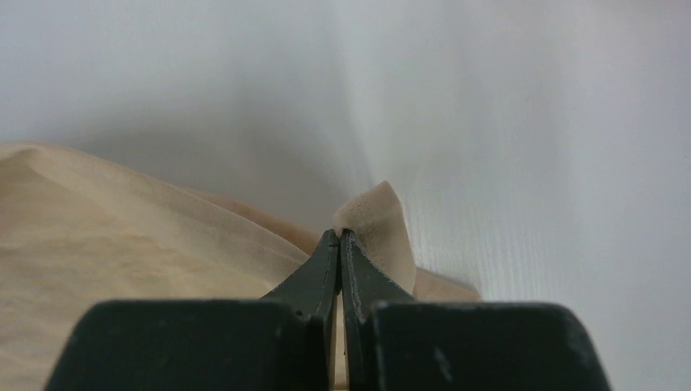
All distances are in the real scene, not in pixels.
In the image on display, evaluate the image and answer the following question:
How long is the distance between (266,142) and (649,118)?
0.752 feet

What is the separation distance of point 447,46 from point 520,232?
12.0cm

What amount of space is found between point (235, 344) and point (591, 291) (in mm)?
247

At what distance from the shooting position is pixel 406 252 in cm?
17.5

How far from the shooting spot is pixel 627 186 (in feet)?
0.690

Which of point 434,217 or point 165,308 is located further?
point 434,217

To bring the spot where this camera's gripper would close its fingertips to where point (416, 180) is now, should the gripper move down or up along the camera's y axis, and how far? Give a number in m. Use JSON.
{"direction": "up", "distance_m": 0.027}

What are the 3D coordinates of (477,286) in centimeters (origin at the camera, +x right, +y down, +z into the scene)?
(8.1, 5.4, 21.4)

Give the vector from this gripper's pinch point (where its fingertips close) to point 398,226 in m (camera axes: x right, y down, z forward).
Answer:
(0.027, -0.003, 0.019)

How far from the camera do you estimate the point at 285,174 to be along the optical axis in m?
0.211

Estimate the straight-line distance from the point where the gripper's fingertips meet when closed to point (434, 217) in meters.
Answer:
0.084

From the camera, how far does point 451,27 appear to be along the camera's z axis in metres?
0.206

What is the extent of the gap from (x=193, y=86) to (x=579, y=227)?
24.8cm

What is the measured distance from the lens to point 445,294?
0.210m

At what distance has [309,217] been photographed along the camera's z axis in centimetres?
21.2

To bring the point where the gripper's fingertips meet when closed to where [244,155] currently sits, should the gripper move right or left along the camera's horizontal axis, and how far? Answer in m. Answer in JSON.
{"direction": "left", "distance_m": 0.059}

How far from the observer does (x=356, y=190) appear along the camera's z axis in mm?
212

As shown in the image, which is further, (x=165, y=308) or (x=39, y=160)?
(x=39, y=160)

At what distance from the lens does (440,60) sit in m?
0.207

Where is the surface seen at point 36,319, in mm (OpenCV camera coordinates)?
(-190, 76, 216)

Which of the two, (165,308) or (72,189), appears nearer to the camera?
(165,308)

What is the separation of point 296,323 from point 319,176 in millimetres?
173

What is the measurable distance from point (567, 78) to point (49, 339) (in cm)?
35.4

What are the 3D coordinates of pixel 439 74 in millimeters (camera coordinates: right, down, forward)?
(57, -73, 208)

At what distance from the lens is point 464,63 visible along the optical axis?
0.207m
